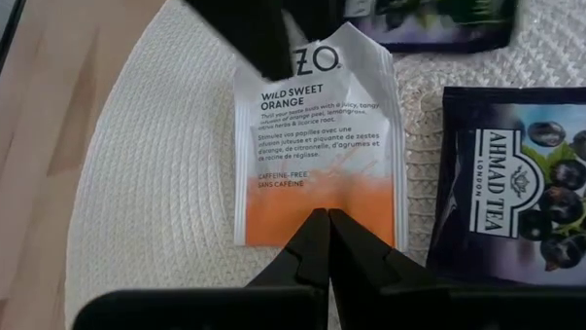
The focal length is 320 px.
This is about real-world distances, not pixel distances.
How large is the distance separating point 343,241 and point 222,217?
0.06 meters

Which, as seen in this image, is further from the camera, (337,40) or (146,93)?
(146,93)

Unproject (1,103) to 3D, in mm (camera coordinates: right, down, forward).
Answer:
(-202, -42, 221)

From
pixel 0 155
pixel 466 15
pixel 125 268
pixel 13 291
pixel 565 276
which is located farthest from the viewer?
pixel 0 155

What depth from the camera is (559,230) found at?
7.9 cm

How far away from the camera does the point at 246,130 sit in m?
0.12

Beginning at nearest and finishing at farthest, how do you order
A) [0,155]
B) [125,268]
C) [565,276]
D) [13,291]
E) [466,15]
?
[565,276], [466,15], [125,268], [13,291], [0,155]

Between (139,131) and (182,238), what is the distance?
6.3cm

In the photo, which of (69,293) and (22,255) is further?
(22,255)

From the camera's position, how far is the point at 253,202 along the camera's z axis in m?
0.12

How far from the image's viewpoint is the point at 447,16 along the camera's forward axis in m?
0.11

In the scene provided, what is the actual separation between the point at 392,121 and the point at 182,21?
5.20 inches

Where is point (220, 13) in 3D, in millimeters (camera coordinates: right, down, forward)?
(-22, -46, 94)

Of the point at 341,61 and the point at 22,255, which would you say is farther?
the point at 22,255

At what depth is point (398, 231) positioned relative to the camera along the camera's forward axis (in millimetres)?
94

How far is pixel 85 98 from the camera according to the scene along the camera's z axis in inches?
7.25

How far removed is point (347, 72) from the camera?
0.366ft

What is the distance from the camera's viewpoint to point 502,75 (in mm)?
99

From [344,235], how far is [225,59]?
10.7cm

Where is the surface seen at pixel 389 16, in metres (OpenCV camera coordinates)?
(0.038, -0.058, 0.121)

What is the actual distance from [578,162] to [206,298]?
0.10 meters

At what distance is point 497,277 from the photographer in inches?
3.17
